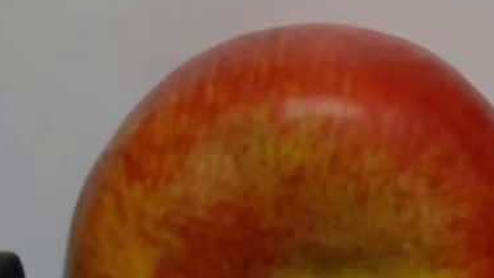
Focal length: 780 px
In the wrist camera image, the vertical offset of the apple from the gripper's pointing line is 1.7 cm up.
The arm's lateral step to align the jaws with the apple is 0.7 cm to the left.
